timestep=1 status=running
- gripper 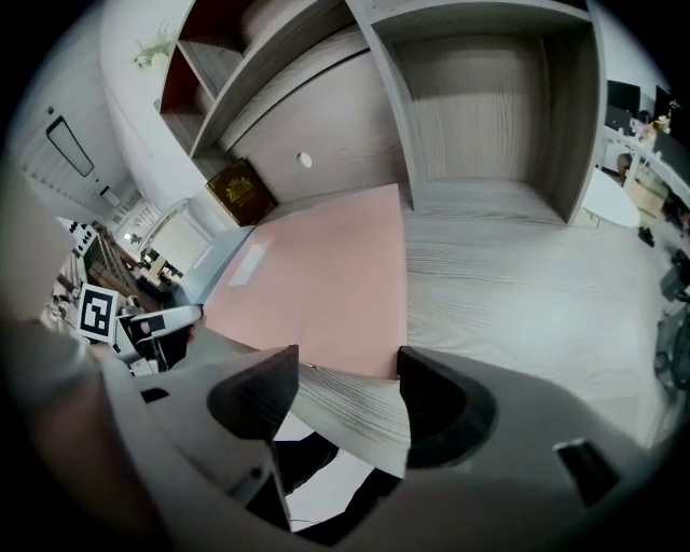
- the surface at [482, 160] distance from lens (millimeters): 223
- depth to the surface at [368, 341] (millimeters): 97
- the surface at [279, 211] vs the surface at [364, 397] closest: surface at [364, 397]
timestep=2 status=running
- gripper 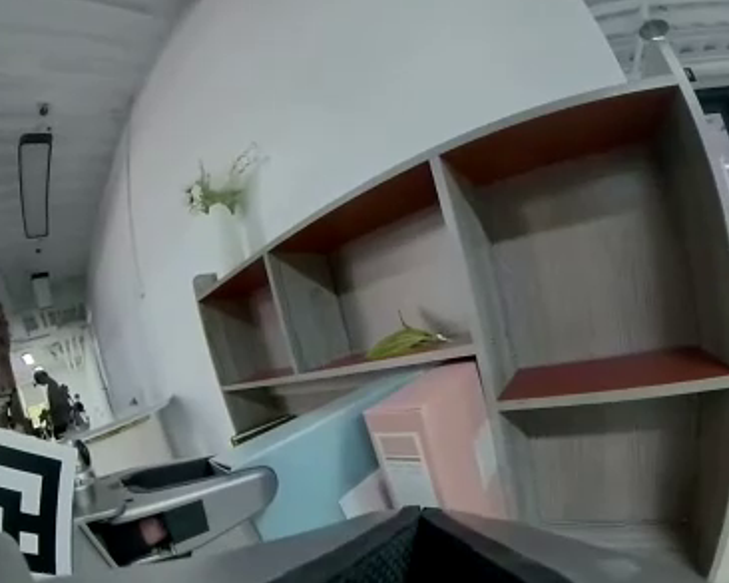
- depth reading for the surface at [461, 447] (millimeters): 228
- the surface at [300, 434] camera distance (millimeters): 207
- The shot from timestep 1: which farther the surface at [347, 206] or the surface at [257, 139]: surface at [257, 139]
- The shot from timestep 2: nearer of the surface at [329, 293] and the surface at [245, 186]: surface at [329, 293]
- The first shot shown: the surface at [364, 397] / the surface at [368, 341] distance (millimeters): 76
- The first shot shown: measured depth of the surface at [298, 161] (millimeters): 405
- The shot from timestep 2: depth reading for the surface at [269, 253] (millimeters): 503
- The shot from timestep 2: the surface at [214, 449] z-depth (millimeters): 1165
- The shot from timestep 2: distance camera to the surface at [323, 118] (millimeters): 610
